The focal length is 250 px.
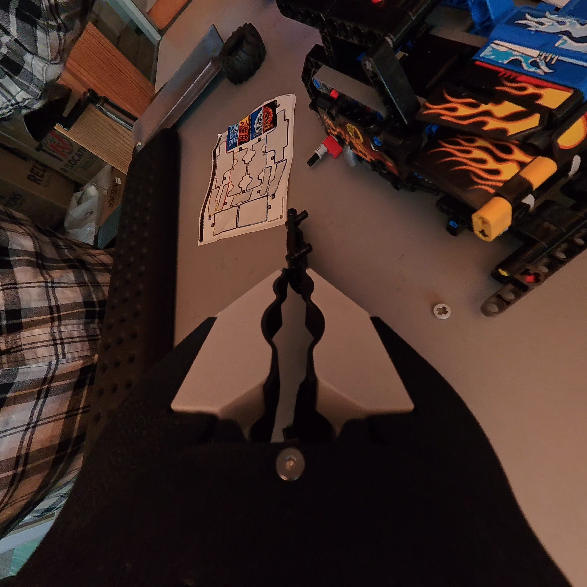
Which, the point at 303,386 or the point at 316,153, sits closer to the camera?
the point at 303,386

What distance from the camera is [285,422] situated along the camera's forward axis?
154 millimetres

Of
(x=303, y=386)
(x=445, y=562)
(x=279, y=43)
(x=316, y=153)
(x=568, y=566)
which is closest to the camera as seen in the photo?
(x=445, y=562)

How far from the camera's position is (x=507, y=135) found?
0.077m

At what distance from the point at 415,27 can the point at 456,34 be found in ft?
0.089

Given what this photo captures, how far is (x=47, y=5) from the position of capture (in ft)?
0.632

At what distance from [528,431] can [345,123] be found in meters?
0.157

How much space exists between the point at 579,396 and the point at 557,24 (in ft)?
0.422

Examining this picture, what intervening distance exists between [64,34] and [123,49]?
4.094 m

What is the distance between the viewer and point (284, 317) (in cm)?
17.6

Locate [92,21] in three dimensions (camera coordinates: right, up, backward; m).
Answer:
(-2.082, 2.817, -2.551)

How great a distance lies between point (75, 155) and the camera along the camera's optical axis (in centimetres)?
217.9

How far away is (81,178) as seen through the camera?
2.339 m

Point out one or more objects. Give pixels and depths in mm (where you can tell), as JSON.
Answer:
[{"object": "perforated black bar", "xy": [139, 254], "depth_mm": 264}, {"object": "sticker sheet", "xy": [251, 168], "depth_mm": 243}, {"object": "partly built truck model", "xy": [476, 111], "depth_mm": 83}, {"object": "small white ring", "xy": [441, 310]}, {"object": "tyre", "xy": [243, 54], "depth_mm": 270}]

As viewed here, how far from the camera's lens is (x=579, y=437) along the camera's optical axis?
0.305 ft

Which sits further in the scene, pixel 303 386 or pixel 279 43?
pixel 279 43

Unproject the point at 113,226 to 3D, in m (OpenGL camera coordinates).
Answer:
(-0.441, 0.164, -0.603)

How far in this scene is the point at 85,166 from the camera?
2.263m
